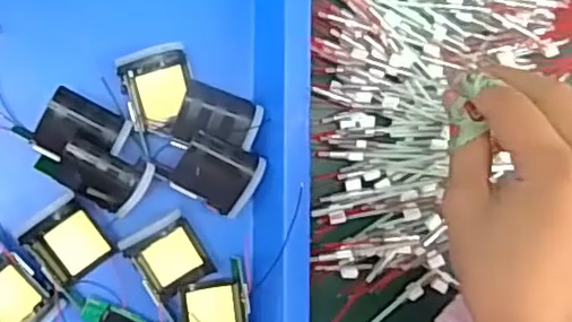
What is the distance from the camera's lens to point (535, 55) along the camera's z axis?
0.41m

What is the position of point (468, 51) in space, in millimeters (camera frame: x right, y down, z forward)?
(100, -60, 390)

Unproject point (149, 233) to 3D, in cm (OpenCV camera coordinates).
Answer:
(-6.9, 3.6, 34.6)

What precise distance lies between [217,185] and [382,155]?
0.10 metres

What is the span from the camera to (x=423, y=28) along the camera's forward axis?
0.38 m

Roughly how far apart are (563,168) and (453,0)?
0.14 m

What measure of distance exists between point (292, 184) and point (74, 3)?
0.489 feet

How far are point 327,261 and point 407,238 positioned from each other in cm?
4.5

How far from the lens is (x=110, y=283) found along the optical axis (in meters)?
0.35

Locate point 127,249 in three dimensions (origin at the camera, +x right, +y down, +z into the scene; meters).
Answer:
(-0.081, 0.045, 0.348)

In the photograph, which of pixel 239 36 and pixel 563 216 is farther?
pixel 239 36

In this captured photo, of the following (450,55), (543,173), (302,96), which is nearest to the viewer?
(543,173)

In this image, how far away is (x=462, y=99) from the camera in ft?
1.04

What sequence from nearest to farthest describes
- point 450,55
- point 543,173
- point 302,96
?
point 543,173, point 302,96, point 450,55

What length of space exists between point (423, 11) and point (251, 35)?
3.72 inches

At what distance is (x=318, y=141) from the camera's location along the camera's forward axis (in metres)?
0.39

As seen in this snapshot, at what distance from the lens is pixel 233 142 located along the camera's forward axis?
35.3cm

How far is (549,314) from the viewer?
293 millimetres

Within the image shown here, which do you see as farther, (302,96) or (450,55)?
(450,55)

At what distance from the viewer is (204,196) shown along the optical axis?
357 millimetres

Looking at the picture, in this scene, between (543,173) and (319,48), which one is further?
(319,48)

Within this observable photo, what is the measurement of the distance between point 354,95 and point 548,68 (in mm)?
121

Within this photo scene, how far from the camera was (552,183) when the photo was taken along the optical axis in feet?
0.90
